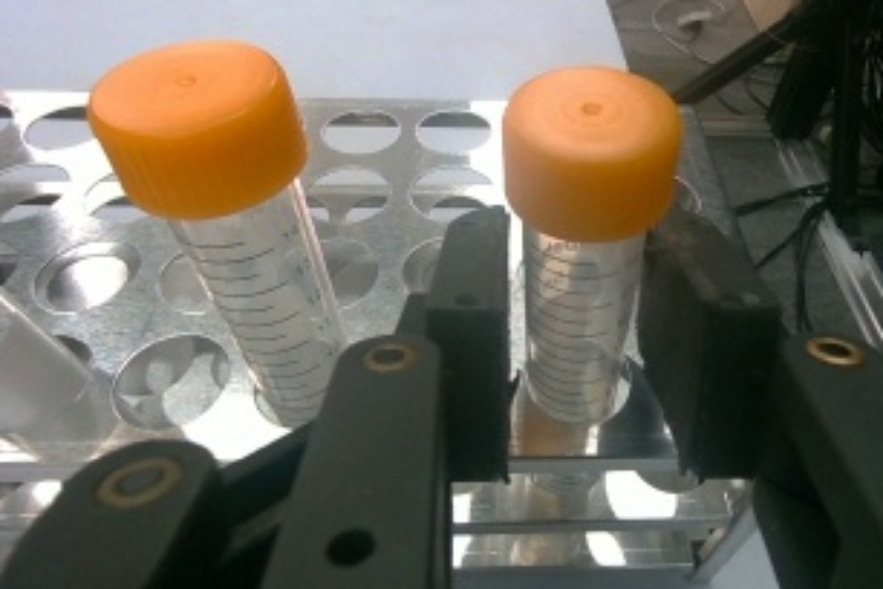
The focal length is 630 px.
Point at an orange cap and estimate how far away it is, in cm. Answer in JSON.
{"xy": [191, 108], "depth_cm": 6.6}
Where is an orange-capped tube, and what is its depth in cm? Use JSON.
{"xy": [592, 128], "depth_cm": 6.5}
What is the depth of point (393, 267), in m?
0.13
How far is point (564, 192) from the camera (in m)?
0.07
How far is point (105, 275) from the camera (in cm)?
12.1
